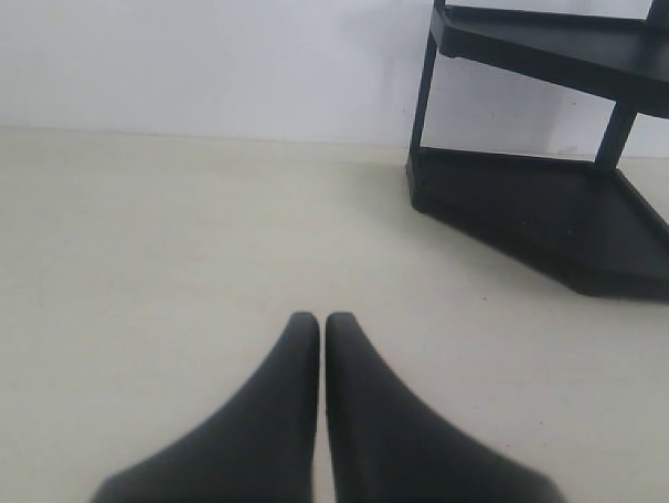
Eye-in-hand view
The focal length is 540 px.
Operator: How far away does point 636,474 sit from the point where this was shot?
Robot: 32.1 centimeters
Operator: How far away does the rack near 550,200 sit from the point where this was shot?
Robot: 56.4 centimeters
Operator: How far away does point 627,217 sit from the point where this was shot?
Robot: 54.2 centimeters
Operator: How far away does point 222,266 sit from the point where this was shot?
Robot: 45.9 centimeters
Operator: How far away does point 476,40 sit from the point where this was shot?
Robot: 44.1 centimeters
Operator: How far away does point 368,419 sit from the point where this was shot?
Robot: 7.3 centimeters
